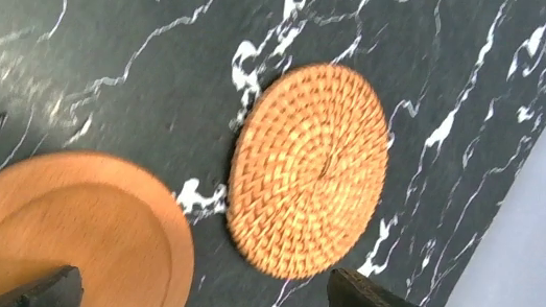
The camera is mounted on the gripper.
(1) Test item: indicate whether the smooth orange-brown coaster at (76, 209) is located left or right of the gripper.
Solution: Left.
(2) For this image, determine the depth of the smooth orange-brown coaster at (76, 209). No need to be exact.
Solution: 6 inches.
